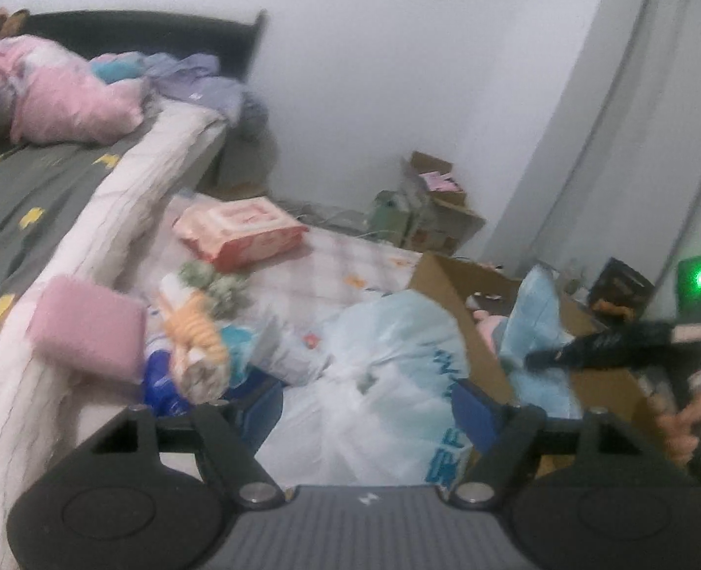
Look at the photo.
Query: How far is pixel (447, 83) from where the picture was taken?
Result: approximately 1.757 m
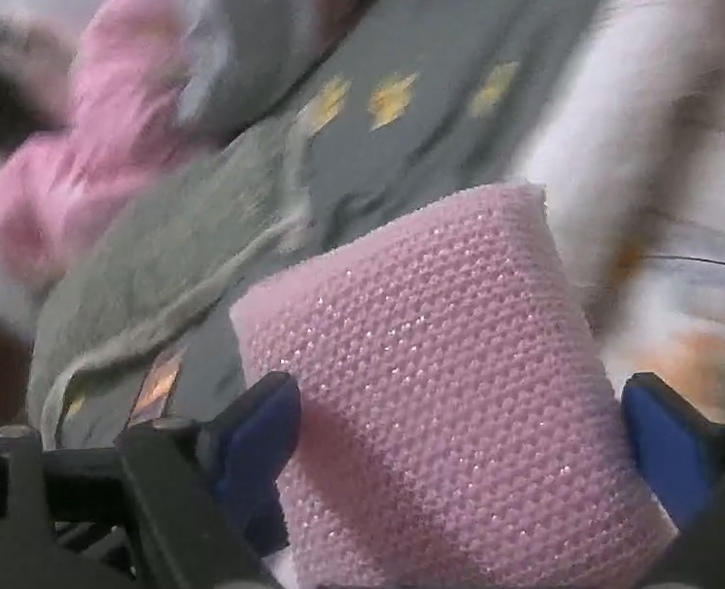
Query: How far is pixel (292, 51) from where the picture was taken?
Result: approximately 0.970 m
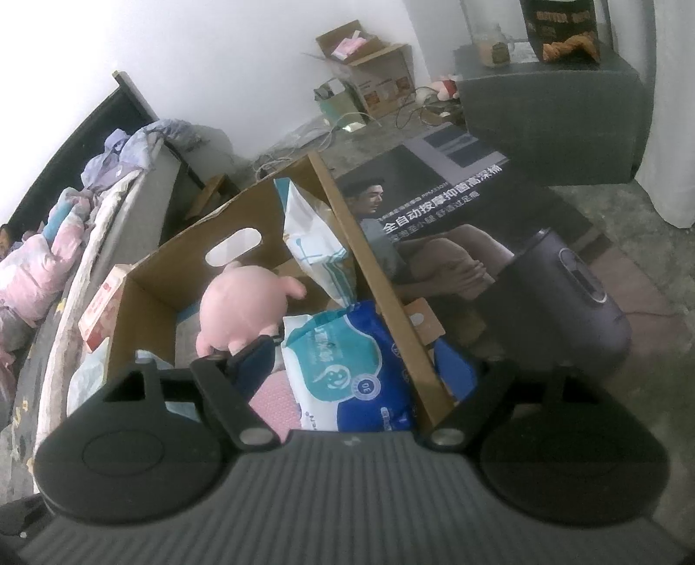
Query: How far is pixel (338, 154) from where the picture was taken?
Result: approximately 1.471 m
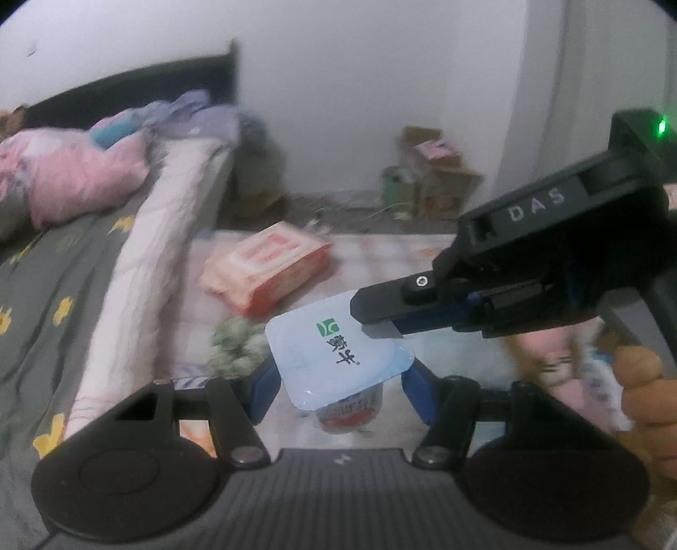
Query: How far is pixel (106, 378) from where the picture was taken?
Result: approximately 0.248 m
